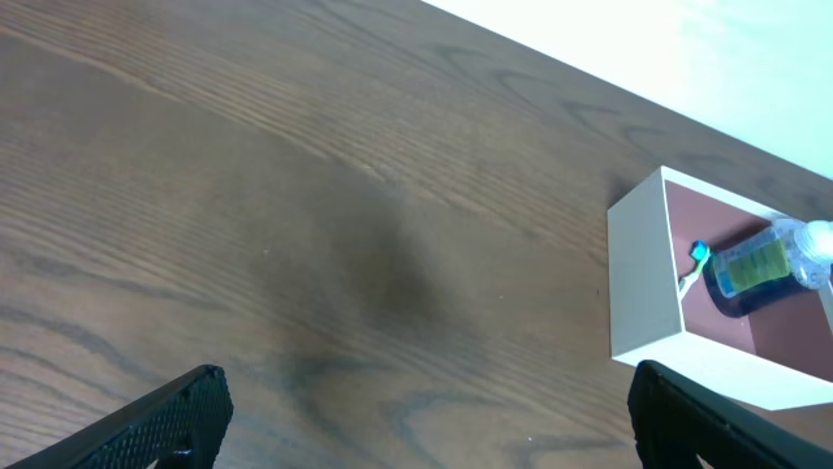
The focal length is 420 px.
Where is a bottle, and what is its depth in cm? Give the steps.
Location: (773, 267)
Endpoints: (761, 232), (784, 297)
Apparent size = √((784 - 761)² + (297 - 232)²) = 69 px
Physical size ≈ 7.1 cm
Distance = focal length · physical size / apparent size = 420 · 7.1 / 69 = 43.2 cm
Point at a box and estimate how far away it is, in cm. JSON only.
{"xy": [752, 375], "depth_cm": 38.4}
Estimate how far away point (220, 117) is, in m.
0.428
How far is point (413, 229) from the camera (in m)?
0.428
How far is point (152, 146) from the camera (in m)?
0.392
